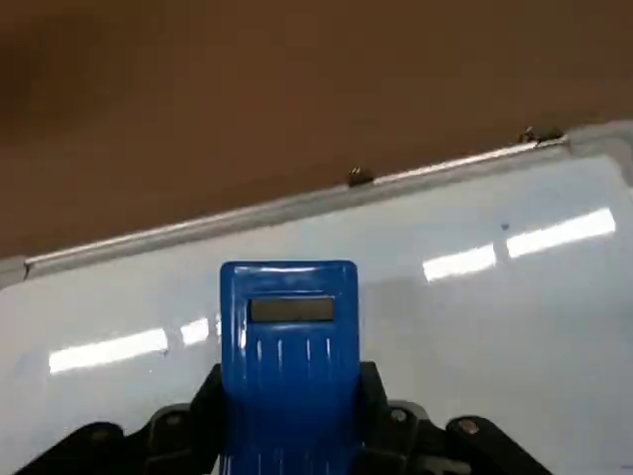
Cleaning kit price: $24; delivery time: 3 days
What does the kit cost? The cleaning kit costs $24.
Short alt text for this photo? Gripper with blue object at whiteboard
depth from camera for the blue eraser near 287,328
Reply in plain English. The distance from the camera to the blue eraser near 287,328 comes out to 129 mm.
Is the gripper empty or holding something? The gripper is holding something blue.
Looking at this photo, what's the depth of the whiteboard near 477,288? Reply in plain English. The distance from the camera to the whiteboard near 477,288 is 229 mm.
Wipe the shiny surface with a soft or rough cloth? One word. Soft
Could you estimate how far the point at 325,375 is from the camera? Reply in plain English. The range from the camera to the point at 325,375 is 128 mm.
